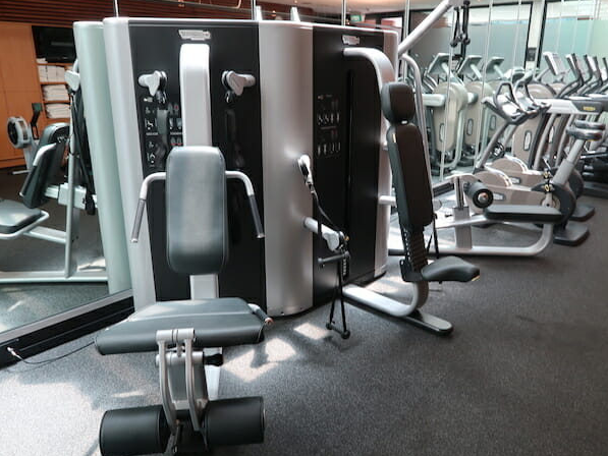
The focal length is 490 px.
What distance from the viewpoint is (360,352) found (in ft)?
8.28

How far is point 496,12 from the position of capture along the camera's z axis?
7.21m

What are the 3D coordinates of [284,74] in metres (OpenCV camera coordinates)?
(-0.10, -0.78, 2.47)

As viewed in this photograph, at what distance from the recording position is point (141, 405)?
213 centimetres

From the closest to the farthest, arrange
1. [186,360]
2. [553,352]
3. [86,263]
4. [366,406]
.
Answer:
[186,360] < [366,406] < [553,352] < [86,263]

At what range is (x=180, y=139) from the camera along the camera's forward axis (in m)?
2.49

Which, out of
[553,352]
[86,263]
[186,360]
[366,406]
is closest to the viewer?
[186,360]

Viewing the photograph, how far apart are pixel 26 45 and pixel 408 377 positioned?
436cm

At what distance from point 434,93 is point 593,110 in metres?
2.24

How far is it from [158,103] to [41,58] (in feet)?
8.24

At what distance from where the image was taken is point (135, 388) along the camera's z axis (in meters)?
2.26

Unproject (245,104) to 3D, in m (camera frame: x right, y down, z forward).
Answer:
(-0.29, -0.63, 2.48)

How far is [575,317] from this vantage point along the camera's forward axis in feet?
9.35

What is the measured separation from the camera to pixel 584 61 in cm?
634

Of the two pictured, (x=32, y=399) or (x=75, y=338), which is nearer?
(x=32, y=399)

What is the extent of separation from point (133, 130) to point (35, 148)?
1.56 meters

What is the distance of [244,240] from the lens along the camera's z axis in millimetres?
2683

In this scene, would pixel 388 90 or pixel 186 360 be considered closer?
pixel 186 360

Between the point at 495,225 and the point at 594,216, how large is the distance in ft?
3.92

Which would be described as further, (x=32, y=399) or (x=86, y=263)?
(x=86, y=263)

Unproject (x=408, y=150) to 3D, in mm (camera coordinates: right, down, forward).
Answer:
(534, -396, 2452)

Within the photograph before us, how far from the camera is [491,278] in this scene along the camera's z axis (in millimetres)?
3425

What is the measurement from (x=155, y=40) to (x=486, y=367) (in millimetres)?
2247
